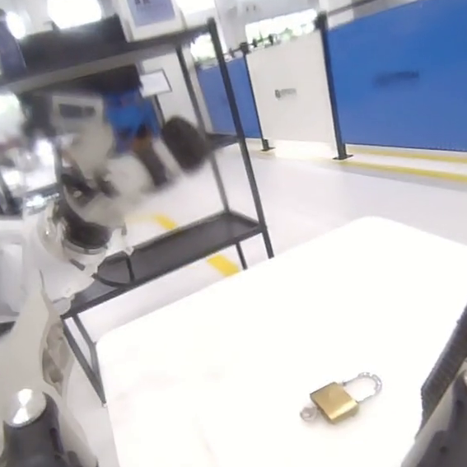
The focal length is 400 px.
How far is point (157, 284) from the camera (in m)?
2.370
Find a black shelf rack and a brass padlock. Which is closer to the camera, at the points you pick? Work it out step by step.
Black shelf rack: at (216, 232), depth ≈ 161.5 cm
Brass padlock: at (333, 402), depth ≈ 42.5 cm
Compare the depths: 42.5 < 161.5
Answer: brass padlock
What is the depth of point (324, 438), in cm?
39.5
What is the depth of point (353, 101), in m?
3.237
